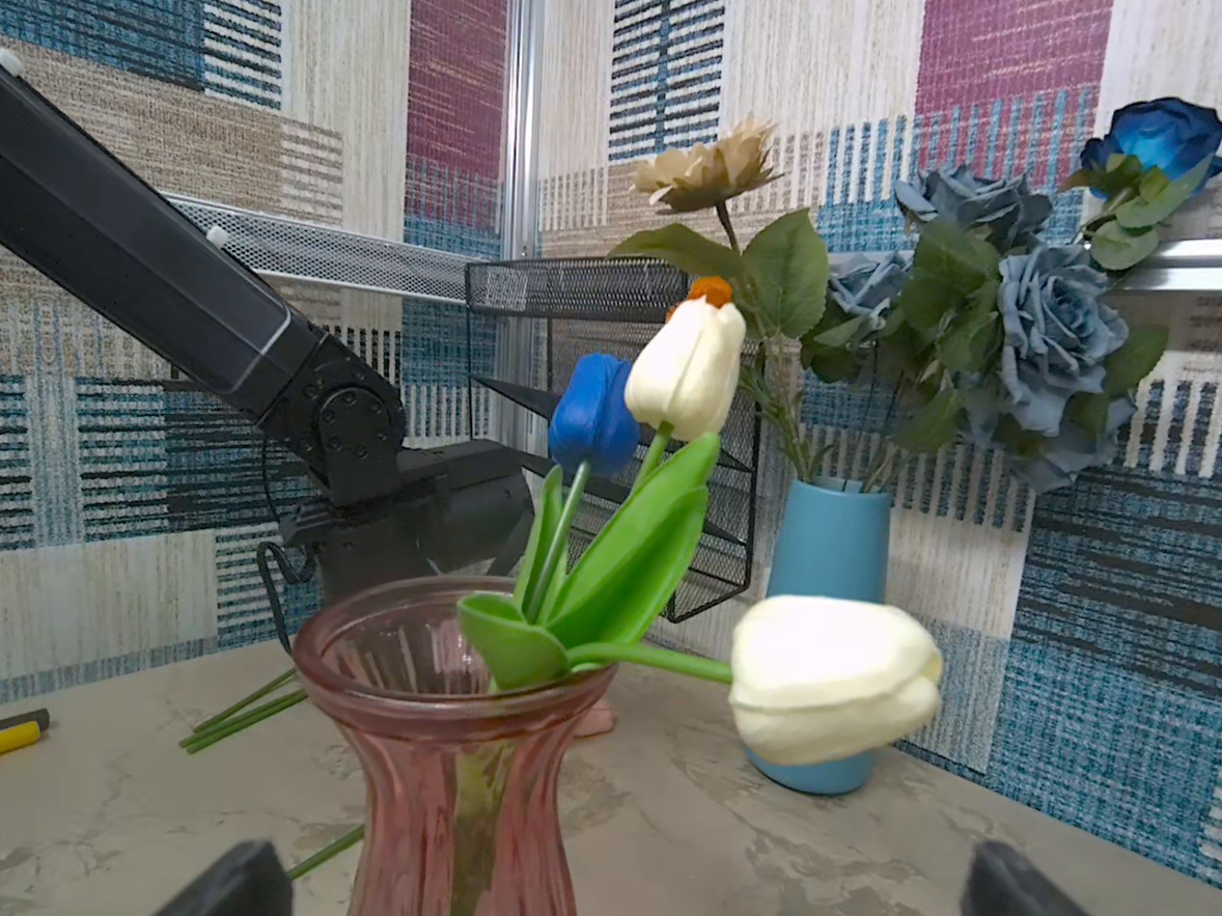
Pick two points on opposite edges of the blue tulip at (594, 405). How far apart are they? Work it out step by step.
True size ≈ 4.4 cm
Endpoints: (594, 354), (594, 472)
Size in the image = 472 - 354 = 118 px
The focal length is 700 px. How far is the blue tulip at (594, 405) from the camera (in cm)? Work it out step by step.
Depth = focal length · true size / size in the image = 700 · 4.4 / 118 = 26.1 cm
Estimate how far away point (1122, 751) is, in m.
0.530
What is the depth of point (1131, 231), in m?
0.443
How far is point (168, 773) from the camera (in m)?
0.501
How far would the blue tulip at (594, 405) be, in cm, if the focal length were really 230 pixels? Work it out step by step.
Depth = focal length · true size / size in the image = 230 · 4.4 / 118 = 8.6 cm
